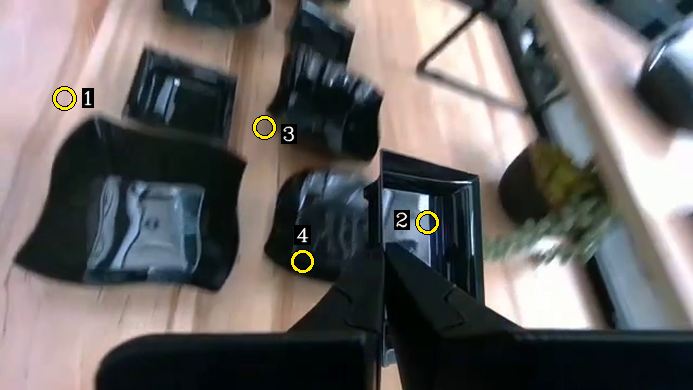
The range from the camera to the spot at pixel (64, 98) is 21 centimetres.
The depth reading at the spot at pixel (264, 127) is 27 centimetres.
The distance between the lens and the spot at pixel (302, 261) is 22 centimetres.
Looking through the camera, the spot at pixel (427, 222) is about 13 centimetres away.
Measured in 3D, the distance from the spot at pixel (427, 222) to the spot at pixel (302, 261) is 11 centimetres.
